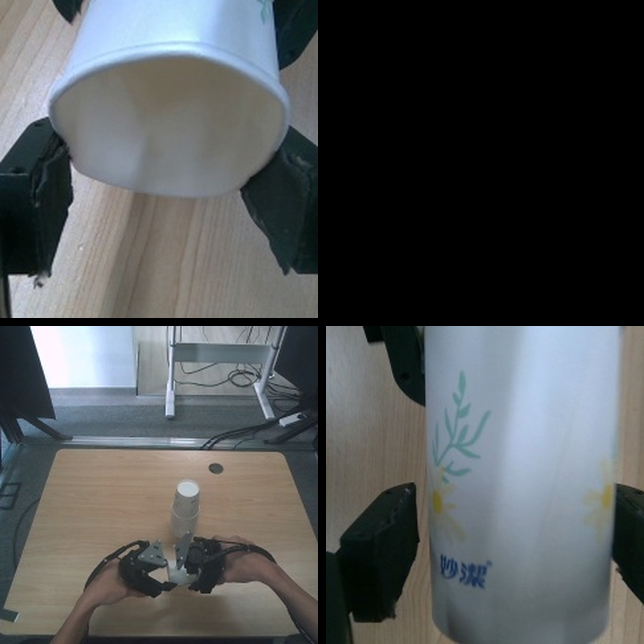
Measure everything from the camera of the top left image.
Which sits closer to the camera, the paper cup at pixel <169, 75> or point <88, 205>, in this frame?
paper cup at pixel <169, 75>

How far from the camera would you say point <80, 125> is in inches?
3.4

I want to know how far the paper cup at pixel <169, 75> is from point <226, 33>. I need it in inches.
0.5

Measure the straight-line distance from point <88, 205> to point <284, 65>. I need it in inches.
4.0

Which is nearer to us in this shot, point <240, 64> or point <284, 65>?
point <240, 64>

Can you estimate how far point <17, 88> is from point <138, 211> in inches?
3.6

